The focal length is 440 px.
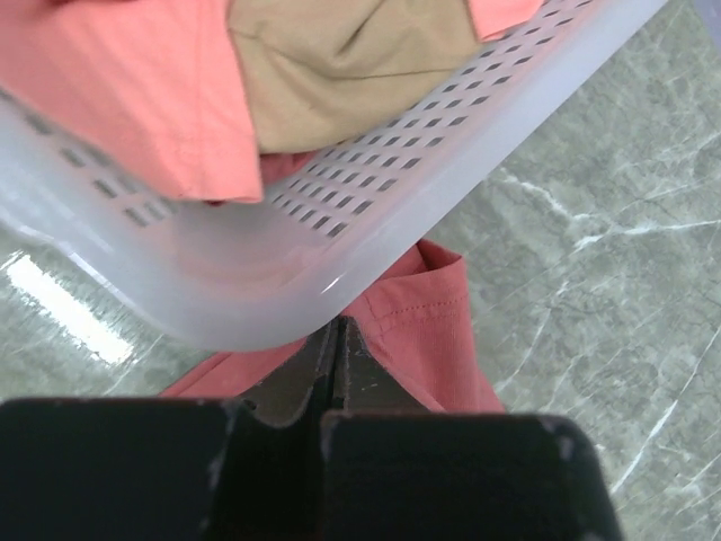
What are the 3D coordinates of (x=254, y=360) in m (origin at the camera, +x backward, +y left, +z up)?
(-0.214, 0.051, -0.042)

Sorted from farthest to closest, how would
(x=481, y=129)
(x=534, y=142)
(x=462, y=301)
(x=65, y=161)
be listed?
(x=534, y=142) > (x=462, y=301) > (x=481, y=129) > (x=65, y=161)

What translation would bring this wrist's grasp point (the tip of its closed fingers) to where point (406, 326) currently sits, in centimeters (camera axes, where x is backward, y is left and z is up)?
(-5.1, -2.7, -0.6)

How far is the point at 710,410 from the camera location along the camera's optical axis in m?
0.31

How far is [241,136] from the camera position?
0.523 feet

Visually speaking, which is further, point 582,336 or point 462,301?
point 582,336

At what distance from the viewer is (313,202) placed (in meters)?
0.16

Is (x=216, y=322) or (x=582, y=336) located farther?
(x=582, y=336)

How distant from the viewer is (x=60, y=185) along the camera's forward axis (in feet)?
0.33

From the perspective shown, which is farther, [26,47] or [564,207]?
[564,207]

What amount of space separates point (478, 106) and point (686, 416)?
30.0cm

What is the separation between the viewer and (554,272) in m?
0.26

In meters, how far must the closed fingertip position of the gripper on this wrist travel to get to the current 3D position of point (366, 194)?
0.04

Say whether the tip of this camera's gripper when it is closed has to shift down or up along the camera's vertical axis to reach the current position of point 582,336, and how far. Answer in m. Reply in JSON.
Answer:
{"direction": "down", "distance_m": 0.022}

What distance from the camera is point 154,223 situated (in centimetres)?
12.1

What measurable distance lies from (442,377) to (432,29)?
147 millimetres

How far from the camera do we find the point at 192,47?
15.6 cm

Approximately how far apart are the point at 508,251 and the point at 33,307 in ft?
0.78

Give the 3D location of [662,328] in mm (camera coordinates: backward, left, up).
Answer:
(-293, -204, -37)

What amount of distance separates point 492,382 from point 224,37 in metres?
0.22

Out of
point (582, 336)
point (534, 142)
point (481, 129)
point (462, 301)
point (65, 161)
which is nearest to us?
point (65, 161)

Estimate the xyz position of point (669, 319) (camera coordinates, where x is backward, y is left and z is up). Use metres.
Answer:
(-0.294, -0.210, -0.031)

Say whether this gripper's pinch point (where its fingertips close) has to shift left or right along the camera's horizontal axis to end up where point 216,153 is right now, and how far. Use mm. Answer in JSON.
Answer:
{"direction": "left", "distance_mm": 44}

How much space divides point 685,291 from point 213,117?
12.35 inches

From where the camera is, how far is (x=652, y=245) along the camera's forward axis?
0.28 metres

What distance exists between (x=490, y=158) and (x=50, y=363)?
20.3 cm

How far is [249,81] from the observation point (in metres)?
0.16
